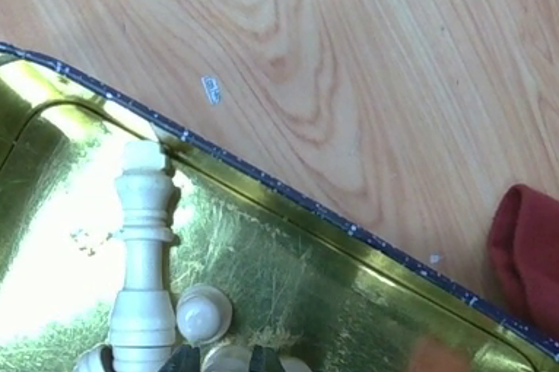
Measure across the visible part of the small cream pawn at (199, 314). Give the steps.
Real span ≈ 1.4 cm
Opposite edges: (175, 314), (231, 314)
Apparent span = 231 - 175 = 56 px
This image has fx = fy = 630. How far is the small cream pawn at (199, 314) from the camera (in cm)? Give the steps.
Depth = focal length × real span / apparent span = 630 × 1.4 / 56 = 15.8 cm
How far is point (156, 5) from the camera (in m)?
0.19
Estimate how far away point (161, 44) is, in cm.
18.6
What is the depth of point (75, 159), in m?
0.18
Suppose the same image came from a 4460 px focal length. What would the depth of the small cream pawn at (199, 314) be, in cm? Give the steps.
Depth = focal length × real span / apparent span = 4460 × 1.4 / 56 = 111.5 cm
